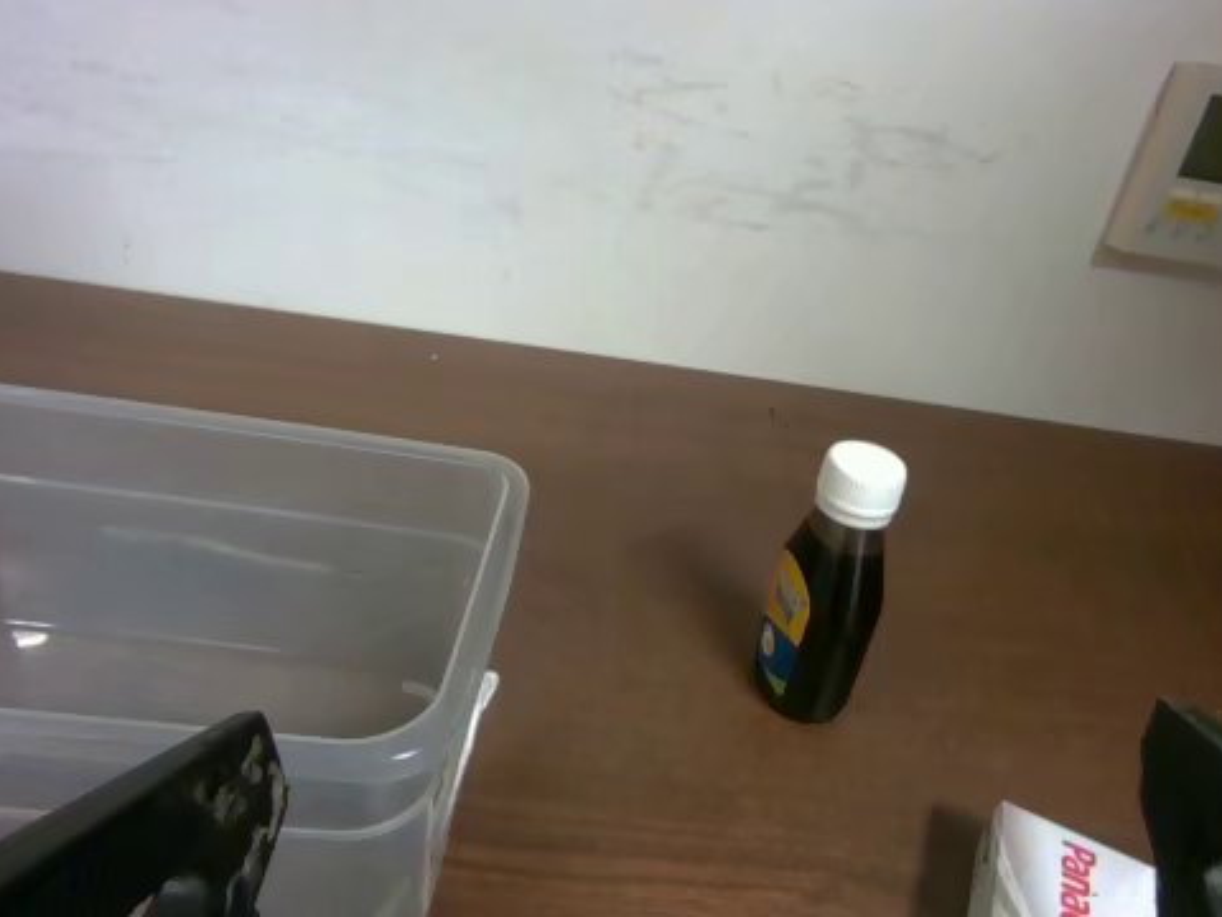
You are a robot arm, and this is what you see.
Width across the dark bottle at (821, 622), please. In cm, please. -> ~4.0cm
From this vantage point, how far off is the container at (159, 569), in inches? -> ~11.7in
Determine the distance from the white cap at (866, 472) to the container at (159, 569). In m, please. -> ~0.257m
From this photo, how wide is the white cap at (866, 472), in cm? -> ~2.9cm
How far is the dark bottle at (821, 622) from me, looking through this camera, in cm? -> ~31.3cm
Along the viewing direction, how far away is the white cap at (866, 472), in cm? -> ~29.4cm
